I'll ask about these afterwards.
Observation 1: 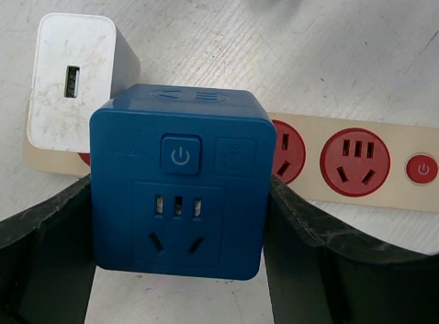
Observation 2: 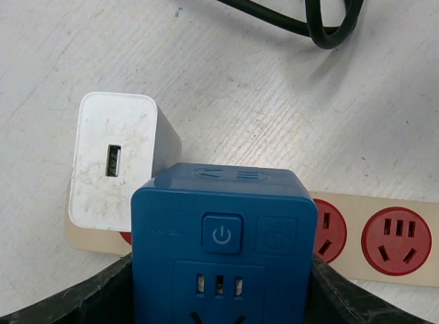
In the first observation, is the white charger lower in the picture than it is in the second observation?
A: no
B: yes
A
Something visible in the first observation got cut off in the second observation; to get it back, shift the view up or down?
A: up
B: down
B
